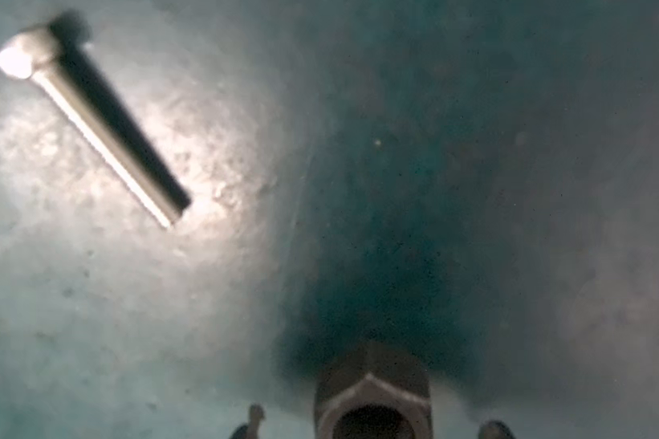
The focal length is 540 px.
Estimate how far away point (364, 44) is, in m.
0.085
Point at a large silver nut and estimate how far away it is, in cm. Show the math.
Location: (373, 429)
Edge pixels: (315, 418), (431, 412)
Span in the image = sqrt((431 - 315)**2 + (418 - 412)**2) = 116 px
Physical span ~ 2.0 cm
Distance = focal length * physical span / span in the image = 540 * 2.0 / 116 = 9.3 cm
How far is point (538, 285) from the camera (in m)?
0.098
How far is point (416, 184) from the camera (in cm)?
9.2
